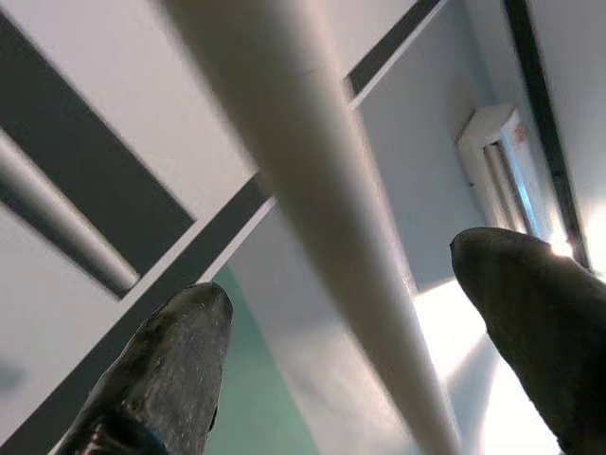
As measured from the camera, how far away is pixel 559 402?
6.7 cm

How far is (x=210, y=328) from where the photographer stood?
0.275ft

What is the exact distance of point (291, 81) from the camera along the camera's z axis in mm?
85

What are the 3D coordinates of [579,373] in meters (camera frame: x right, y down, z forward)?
(0.045, 0.025, 0.063)

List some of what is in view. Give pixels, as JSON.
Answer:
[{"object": "white rail", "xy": [312, 199]}]

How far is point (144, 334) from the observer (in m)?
0.068

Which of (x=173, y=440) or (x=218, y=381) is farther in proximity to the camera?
(x=218, y=381)

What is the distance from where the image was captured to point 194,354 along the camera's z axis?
7.5cm

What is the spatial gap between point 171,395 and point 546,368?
6.6cm

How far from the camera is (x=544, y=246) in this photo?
3.04 inches

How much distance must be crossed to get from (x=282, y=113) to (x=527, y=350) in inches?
2.78

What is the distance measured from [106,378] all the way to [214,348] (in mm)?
28

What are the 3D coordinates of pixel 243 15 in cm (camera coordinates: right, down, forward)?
(-1.2, -4.2, 7.9)

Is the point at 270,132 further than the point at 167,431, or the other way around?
the point at 270,132

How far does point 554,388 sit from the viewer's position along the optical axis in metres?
0.067

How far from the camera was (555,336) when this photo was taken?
2.63 inches
